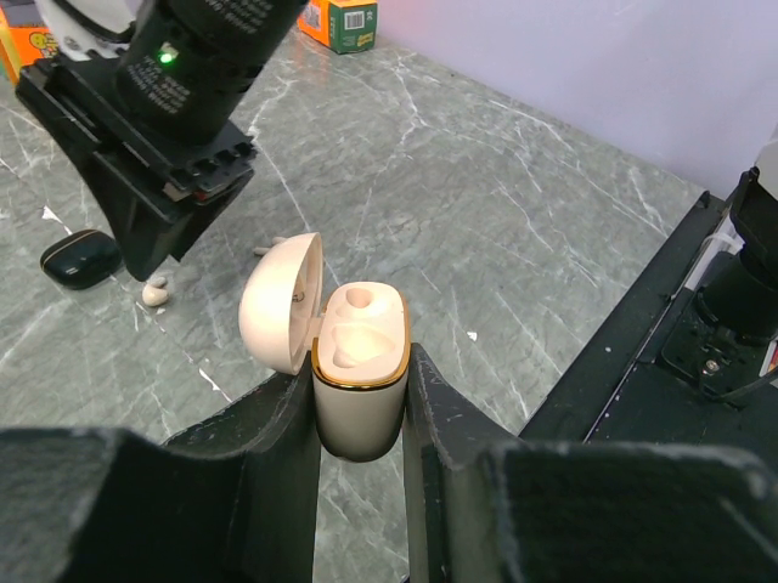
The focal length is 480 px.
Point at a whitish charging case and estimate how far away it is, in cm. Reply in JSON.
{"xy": [358, 343], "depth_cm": 11.9}
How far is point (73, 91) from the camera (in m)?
0.23
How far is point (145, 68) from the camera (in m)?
0.23
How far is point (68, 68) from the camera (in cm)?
22.4
